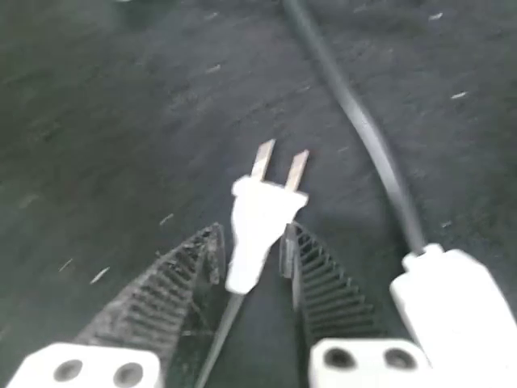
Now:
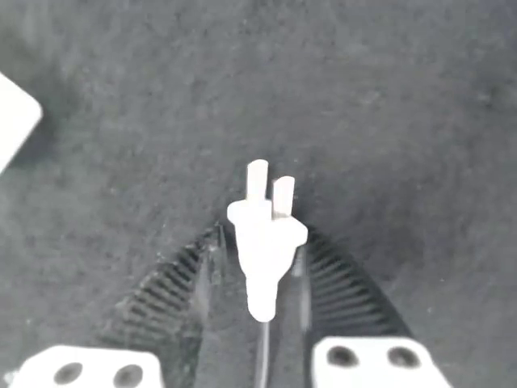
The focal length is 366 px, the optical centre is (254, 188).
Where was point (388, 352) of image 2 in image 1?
on the gripper
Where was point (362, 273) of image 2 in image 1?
on the gripper
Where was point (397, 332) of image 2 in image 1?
on the gripper
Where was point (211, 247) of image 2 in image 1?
moved
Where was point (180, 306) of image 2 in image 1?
moved
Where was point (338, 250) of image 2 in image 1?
on the gripper
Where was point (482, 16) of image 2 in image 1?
out of view
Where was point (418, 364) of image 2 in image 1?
on the gripper
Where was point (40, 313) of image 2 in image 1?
out of view
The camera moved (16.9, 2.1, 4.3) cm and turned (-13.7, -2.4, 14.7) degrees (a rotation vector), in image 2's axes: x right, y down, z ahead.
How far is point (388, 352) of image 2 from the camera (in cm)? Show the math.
In image 1: it moves with the camera, so can't triangulate
Depth ≈ 7.6 cm
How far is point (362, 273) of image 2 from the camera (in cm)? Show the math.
In image 1: it moves with the camera, so can't triangulate
Depth ≈ 10.0 cm
